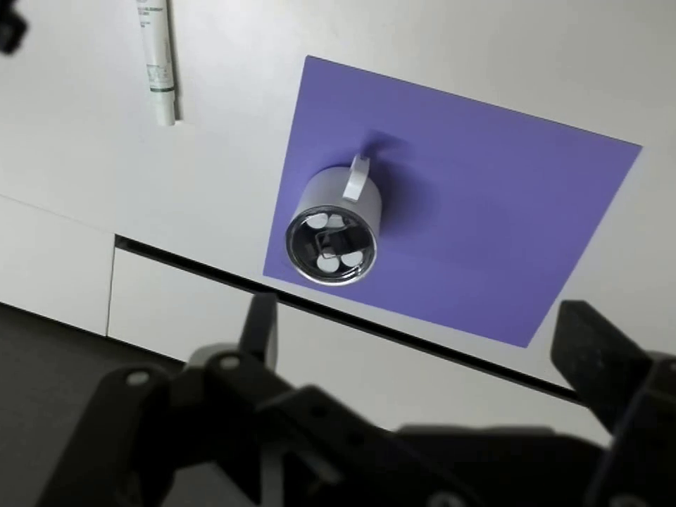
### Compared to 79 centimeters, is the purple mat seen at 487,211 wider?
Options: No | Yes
No

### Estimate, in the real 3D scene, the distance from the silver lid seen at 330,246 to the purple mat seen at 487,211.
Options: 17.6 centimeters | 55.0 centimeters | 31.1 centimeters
17.6 centimeters

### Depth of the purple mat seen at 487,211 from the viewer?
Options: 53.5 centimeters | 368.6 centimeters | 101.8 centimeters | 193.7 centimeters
53.5 centimeters

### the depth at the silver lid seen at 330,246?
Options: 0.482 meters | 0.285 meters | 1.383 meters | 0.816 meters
0.482 meters

